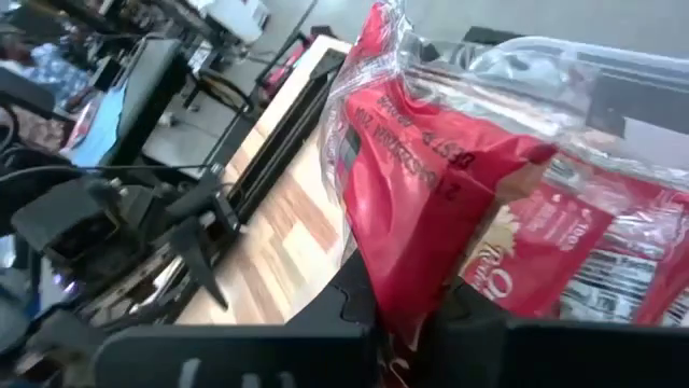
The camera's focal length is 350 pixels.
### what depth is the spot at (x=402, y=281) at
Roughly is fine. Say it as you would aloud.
Sixty-eight millimetres

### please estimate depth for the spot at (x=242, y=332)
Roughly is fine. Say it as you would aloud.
Thirty-four millimetres

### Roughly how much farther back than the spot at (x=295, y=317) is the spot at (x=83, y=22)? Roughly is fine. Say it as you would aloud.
Nine hundred twenty-two millimetres

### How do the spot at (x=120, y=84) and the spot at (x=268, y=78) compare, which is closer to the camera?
The spot at (x=120, y=84)

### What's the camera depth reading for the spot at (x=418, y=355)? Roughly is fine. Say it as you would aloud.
Seventy-seven millimetres

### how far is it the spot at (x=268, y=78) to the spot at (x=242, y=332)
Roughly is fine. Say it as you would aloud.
One thousand nine hundred fifty millimetres

